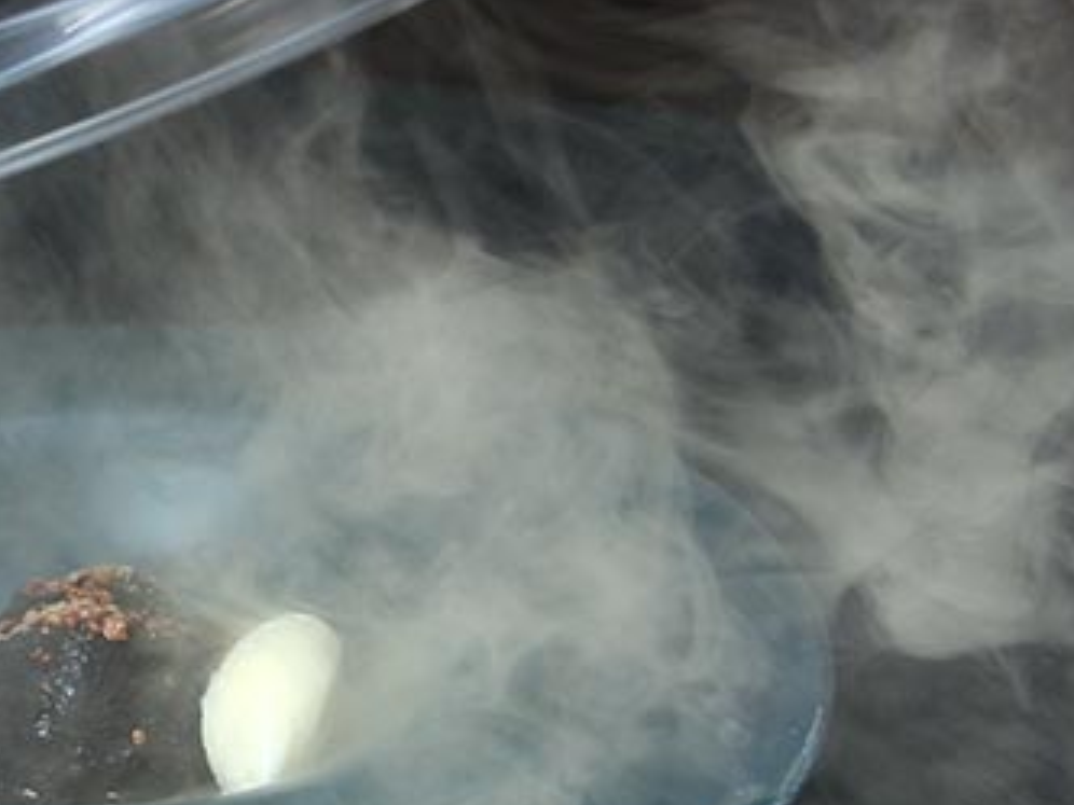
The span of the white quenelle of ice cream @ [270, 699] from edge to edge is 2.0 cm.
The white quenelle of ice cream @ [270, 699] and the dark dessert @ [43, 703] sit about 3.9 cm from each other.
